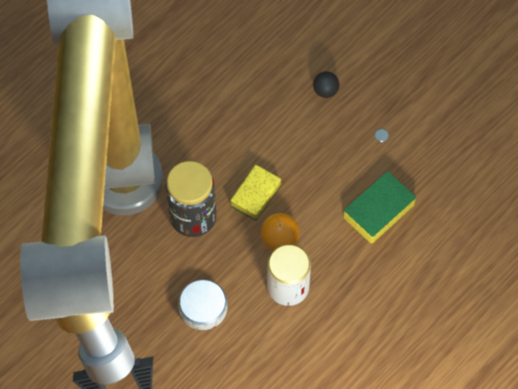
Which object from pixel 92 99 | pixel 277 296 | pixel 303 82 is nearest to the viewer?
pixel 92 99

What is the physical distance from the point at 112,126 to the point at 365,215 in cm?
50.6

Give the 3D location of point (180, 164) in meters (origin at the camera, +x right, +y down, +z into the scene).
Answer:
(-0.135, -0.051, 2.635)

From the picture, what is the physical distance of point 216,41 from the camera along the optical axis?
291.5 centimetres

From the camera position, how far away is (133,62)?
289.6cm

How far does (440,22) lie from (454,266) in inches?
19.93

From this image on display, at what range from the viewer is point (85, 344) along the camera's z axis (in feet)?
7.086

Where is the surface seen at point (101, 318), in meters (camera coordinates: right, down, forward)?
(-0.219, 0.173, 2.117)

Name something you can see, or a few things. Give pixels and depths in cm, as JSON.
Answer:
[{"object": "sponge", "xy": [379, 207], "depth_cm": 272.7}, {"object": "can", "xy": [202, 304], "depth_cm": 265.0}]

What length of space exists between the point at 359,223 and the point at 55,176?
762 millimetres

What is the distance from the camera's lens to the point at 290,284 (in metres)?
2.589

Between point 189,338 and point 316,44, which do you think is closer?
point 189,338

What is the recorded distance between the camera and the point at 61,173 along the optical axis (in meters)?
2.110

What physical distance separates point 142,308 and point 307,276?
1.002ft

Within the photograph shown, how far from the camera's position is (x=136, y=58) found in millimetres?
2900

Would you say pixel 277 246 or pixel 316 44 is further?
pixel 316 44

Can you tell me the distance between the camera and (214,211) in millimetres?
2711

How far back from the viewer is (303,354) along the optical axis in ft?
8.684
